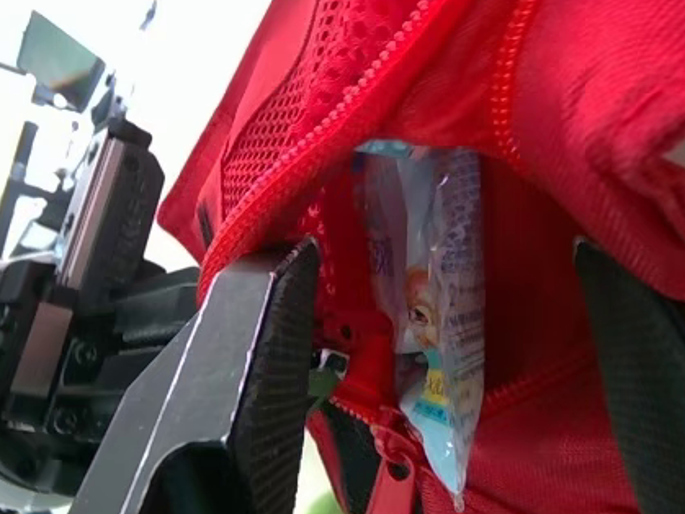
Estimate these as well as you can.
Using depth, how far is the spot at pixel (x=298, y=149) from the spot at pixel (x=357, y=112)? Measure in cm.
About 1.4 cm

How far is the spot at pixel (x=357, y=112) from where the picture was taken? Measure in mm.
About 77 mm

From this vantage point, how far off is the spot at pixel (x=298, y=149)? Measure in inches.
About 3.5 in

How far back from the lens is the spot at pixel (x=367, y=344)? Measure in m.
About 0.125 m

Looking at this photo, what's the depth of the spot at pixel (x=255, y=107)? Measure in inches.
About 4.9 in

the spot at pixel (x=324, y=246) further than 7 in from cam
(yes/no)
No

